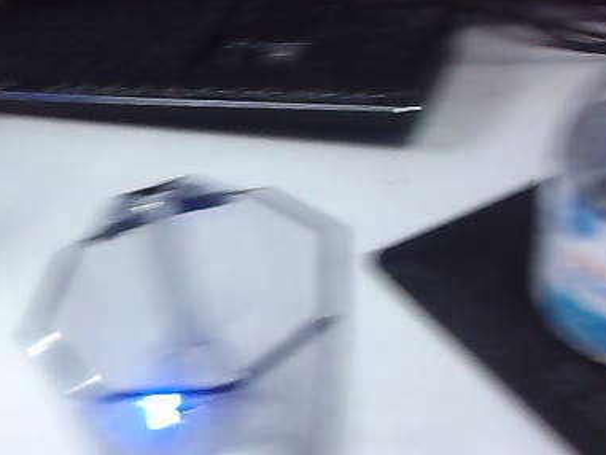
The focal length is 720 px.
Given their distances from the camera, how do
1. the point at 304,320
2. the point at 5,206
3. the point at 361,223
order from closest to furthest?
the point at 304,320
the point at 361,223
the point at 5,206

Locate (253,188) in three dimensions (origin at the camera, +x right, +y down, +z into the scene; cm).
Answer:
(-2.7, -2.1, 39.7)

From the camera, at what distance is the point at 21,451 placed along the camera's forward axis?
268 mm

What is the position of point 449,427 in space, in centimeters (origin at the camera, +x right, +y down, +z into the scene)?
(5.1, 7.0, 26.2)

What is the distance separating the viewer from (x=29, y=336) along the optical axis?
1.036 feet

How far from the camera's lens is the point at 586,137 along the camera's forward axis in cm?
25.3

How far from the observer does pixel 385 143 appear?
0.419 meters

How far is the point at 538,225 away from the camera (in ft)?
1.128

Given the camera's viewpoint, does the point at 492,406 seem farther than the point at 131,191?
No

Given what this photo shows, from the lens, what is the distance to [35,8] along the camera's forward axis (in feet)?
1.863

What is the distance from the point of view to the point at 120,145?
45.3cm

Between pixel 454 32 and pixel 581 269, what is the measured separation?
0.763ft

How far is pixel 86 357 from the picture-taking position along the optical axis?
300 millimetres

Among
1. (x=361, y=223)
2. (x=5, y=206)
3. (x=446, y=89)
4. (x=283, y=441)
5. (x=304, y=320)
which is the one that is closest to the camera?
(x=283, y=441)

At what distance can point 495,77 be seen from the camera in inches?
18.53

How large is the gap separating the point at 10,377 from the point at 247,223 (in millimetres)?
136

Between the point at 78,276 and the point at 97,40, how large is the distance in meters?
0.219

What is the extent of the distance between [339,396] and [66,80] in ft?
1.003

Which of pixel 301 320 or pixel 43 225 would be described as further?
pixel 43 225

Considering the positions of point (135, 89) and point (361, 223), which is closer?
point (361, 223)

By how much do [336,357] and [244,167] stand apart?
0.158m

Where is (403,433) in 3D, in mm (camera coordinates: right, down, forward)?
(35, 72, 261)

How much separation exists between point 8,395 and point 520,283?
0.217m
